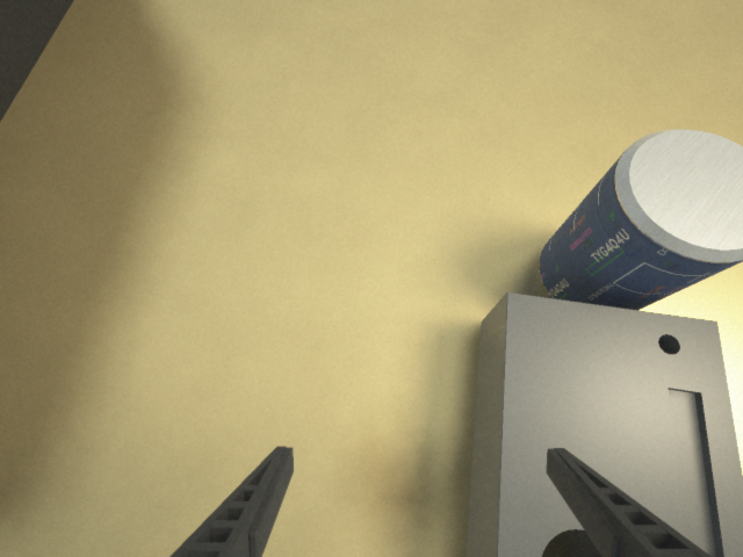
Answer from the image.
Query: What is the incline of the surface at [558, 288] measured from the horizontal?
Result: approximately 90°
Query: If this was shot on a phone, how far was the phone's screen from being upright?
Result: approximately 69°
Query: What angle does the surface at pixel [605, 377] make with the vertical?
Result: approximately 90°
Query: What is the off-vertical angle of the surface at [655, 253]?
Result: approximately 0°
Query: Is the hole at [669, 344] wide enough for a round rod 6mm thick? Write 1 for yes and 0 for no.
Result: 1
